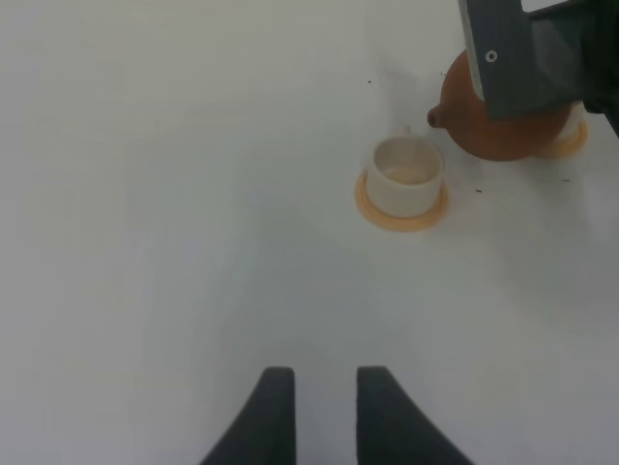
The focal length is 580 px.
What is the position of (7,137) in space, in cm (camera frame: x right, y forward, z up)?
(-23.0, 44.4, 7.4)

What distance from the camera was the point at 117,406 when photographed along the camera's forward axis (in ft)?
1.064

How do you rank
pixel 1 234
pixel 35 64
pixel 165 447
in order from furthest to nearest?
pixel 35 64 > pixel 1 234 > pixel 165 447

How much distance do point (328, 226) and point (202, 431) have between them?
152 millimetres

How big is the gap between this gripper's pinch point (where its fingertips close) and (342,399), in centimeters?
20.9

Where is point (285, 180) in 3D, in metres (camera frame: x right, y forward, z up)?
(-0.021, 0.415, 0.039)

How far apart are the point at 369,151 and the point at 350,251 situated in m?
0.088

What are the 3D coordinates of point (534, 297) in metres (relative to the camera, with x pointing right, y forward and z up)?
(0.134, 0.361, -0.038)

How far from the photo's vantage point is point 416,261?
1.235ft

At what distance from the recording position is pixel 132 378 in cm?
33.4

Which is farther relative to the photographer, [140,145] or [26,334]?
[140,145]

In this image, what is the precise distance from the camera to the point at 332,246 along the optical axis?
1.257ft

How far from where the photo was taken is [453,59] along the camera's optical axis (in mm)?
484

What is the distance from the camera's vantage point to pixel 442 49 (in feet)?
1.619

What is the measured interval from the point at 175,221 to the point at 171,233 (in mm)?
10

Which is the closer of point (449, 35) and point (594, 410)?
point (594, 410)

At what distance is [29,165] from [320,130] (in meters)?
0.213

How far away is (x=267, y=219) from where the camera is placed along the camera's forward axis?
1.300 ft

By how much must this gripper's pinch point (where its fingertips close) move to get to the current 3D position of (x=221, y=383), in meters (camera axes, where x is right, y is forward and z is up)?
(-0.056, 0.207, -0.052)

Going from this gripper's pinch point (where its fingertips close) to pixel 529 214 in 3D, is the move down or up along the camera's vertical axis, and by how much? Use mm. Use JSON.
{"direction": "up", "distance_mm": 45}

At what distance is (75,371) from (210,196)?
141mm

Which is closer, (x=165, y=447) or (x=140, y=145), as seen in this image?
(x=165, y=447)

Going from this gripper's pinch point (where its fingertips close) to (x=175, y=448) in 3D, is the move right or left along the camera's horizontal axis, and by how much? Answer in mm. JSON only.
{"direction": "left", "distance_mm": 77}

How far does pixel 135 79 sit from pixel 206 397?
0.908 ft

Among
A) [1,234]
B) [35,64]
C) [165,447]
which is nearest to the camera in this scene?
[165,447]

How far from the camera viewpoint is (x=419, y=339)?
345mm

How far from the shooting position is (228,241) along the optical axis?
15.21 inches
